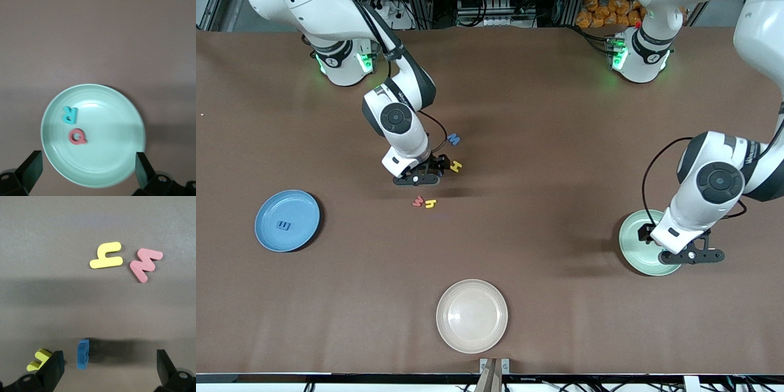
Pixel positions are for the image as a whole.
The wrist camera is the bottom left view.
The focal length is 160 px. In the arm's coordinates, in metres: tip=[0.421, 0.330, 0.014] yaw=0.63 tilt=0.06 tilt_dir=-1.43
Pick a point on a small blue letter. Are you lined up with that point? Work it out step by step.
Small blue letter: pixel (82, 353)
Where the gripper would land: (111, 343)
Gap right in the picture ~ -0.030 m
Gap up in the picture ~ -0.002 m
Picture right, in the arm's axes = (cos(yaw), sin(yaw)) = (cos(0.63), sin(0.63)) = (0.808, 0.589)
Picture up, in the arm's axes = (-sin(yaw), cos(yaw)) = (-0.589, 0.808)
Move = gap right * picture right + gap up * picture up = -0.030 * (0.808, 0.589) + (-0.002) * (-0.589, 0.808) = (-0.023, -0.019) m
Target = tip + move = (0.421, 0.330) + (-0.023, -0.019) = (0.398, 0.311) m
Distance to move = sqrt((-0.023)**2 + (-0.019)**2) = 0.030 m
Lined up (within 0.02 m)? 0.030 >= 0.02, so no
